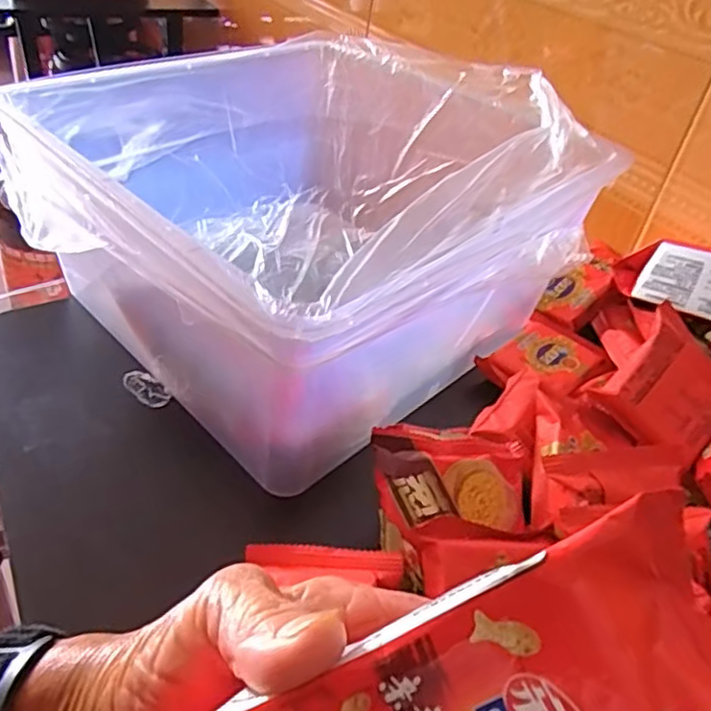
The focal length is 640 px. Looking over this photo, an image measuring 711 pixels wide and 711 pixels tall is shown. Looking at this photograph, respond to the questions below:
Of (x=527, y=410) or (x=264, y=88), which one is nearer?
(x=527, y=410)

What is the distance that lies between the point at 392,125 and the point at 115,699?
0.45m

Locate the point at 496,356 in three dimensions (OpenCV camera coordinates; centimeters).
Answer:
(9.5, -0.1, 44.3)

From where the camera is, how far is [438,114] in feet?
1.58

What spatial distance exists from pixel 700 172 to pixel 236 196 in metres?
0.37

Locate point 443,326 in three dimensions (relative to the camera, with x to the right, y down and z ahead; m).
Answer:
(0.047, -0.017, 0.351)

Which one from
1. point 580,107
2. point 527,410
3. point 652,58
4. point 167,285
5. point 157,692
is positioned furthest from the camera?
point 580,107

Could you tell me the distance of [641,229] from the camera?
54.6 centimetres

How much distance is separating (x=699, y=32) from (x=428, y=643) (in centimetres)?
48.6

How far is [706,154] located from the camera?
18.93 inches

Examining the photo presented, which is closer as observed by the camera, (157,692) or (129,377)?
(157,692)

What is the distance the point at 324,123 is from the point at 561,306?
26.3 cm

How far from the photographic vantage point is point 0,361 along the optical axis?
1.322 feet

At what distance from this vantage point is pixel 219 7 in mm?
1154

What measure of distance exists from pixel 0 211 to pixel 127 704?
3.621 ft

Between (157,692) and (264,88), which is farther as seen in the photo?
(264,88)

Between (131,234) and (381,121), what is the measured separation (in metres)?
0.30

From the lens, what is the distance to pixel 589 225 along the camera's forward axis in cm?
57.8

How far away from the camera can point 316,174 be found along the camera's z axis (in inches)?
23.06

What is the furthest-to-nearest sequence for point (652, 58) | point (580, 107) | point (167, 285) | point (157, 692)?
point (580, 107) > point (652, 58) > point (167, 285) > point (157, 692)

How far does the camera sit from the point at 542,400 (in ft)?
1.20

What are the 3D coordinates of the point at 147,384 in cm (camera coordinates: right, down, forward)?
(-13.3, 1.7, 40.3)

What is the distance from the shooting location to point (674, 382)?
37.5 centimetres
